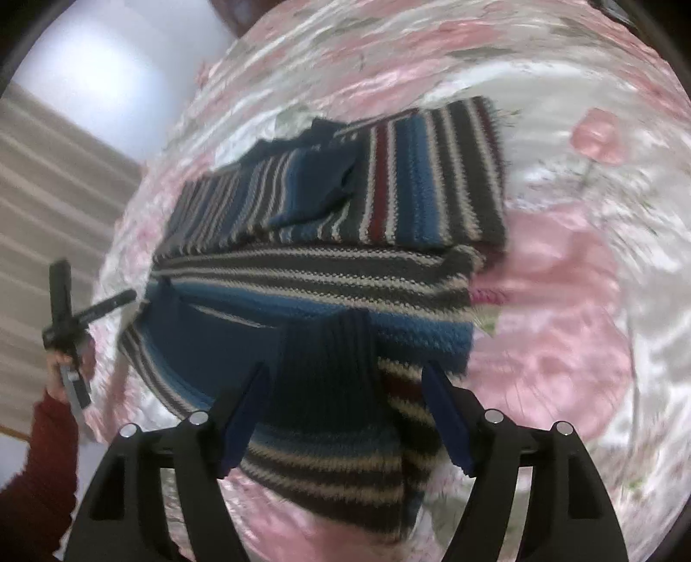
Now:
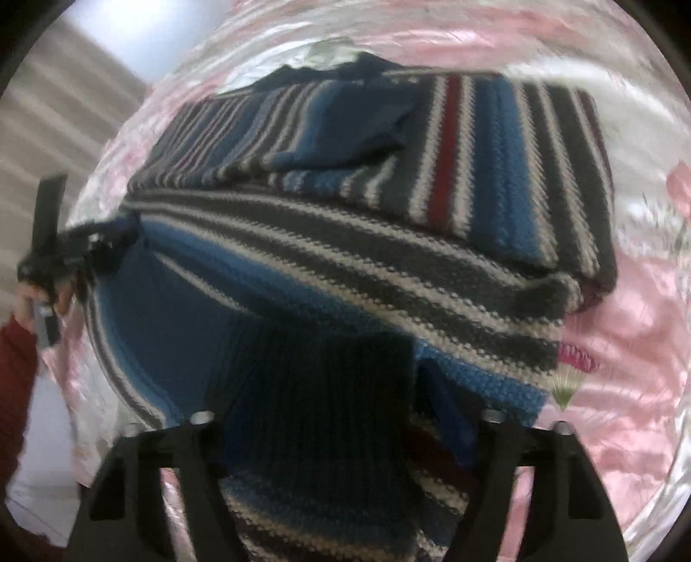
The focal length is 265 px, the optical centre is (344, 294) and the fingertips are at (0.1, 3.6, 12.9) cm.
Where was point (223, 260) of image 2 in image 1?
[249, 298]
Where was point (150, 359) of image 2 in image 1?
[202, 380]
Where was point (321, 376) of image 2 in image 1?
[323, 352]
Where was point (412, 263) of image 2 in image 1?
[367, 269]
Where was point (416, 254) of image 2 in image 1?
[369, 262]
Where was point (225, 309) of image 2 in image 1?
[253, 329]
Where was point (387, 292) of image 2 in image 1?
[354, 290]
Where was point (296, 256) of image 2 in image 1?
[297, 284]
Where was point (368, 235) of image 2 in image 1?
[339, 259]
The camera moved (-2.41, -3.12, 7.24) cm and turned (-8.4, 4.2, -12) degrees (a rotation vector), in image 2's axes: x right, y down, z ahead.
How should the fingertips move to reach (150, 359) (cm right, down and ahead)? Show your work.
Match in image 1: (202, 380)
Lens distortion: too large to triangulate
Estimated depth ≈ 17.0 cm
Right of the camera ≈ -15.9 cm
Down from the camera ≈ 5.3 cm
From the fingertips = (right, down, depth) − fingertips = (-15.9, 5.3, 17.0) − (0.1, 3.6, 12.9) = (-16.0, 1.7, 4.1) cm
Between the fingers? no
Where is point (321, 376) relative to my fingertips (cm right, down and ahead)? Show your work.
Match in image 1: (323, 352)
Lens distortion: small
Without the rotation = (323, 352) rotated by (8.4, -4.2, 12) degrees = (297, 305)
Disparity in y = 305 − 376 = -71 px
Pixels from centre = 305 − 294 = 11 px
Depth = (focal length × move down − pixels from centre × move ahead) ÷ disparity = (265 × (-3.12) − 11 × 7.24) ÷ (-71) = (-826.8 − 79.64) ÷ (-71) = -906.44 ÷ (-71) = 12.8 cm
Right of the camera ≈ -1.2 cm
Down from the camera ≈ 4.1 cm
From the fingertips = (right, down, depth) − fingertips = (-1.2, 4.1, 12.8) − (0.1, 3.6, 12.9) = (-1.3, 0.5, -0.1) cm
Between the fingers? yes
